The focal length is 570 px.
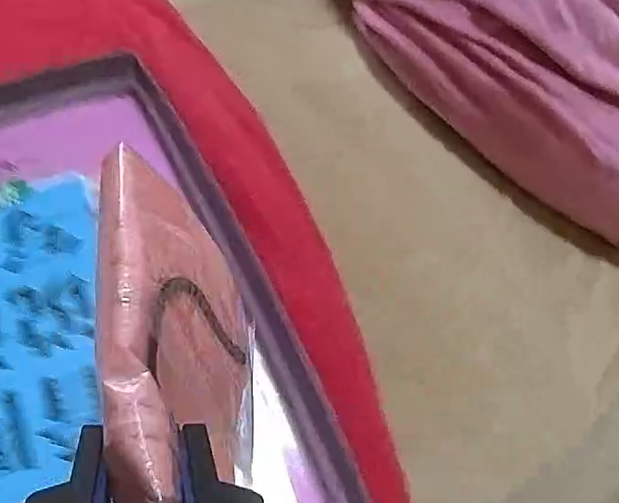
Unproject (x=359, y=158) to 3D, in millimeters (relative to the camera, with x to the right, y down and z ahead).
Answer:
(32, -56, 342)

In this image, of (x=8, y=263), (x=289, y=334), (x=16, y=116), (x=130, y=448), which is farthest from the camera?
(x=16, y=116)

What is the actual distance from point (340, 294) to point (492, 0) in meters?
0.215

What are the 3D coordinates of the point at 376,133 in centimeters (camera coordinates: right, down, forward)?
(4.5, -7.4, 35.8)

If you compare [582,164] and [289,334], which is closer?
[289,334]

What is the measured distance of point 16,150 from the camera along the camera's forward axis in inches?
11.55

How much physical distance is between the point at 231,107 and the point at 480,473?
0.243 meters

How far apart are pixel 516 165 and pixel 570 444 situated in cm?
16.6

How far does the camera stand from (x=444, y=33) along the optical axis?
0.344 m

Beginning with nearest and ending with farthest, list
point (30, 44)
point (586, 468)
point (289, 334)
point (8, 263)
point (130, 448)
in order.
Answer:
point (130, 448)
point (289, 334)
point (8, 263)
point (586, 468)
point (30, 44)

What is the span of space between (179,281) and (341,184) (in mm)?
204

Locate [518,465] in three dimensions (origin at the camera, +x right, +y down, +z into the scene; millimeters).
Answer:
(109, 100, 255)

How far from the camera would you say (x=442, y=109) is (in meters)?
0.361

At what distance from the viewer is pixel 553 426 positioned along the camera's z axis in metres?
0.270

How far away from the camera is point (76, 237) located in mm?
266

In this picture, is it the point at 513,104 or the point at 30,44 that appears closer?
the point at 513,104

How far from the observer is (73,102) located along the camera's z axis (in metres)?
0.318

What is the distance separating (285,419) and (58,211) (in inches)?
6.21

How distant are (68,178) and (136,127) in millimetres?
53

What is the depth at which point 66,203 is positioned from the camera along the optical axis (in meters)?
0.278

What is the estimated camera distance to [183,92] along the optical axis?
33.6 centimetres

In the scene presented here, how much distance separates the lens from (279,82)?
1.235 ft

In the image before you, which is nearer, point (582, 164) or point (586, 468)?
point (586, 468)
